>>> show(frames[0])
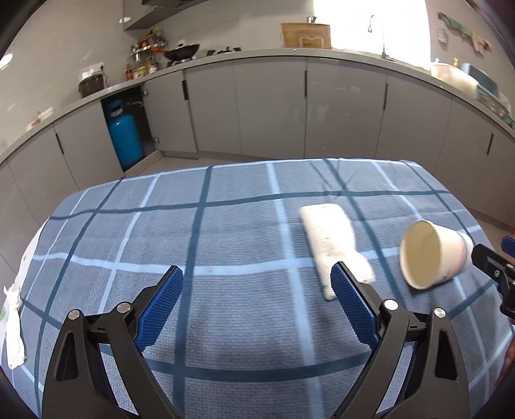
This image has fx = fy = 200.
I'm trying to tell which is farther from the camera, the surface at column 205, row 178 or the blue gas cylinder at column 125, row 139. the blue gas cylinder at column 125, row 139
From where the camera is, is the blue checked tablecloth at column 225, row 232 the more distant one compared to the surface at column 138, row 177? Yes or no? no
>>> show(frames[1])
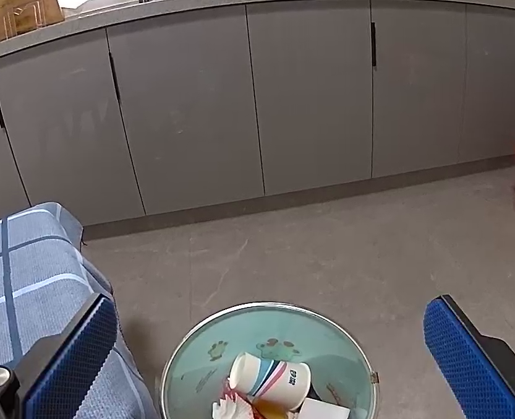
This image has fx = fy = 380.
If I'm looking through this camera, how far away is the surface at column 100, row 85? approximately 1059 mm
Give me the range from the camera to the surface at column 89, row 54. approximately 1005 mm
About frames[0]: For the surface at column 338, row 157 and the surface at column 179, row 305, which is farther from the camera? the surface at column 338, row 157
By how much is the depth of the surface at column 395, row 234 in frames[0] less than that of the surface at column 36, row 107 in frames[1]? 843 mm
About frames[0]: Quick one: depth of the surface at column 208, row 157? approximately 1456 mm
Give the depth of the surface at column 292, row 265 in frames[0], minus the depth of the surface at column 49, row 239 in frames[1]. -261 mm
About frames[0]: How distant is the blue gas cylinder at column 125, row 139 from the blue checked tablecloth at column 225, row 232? approximately 1604 mm
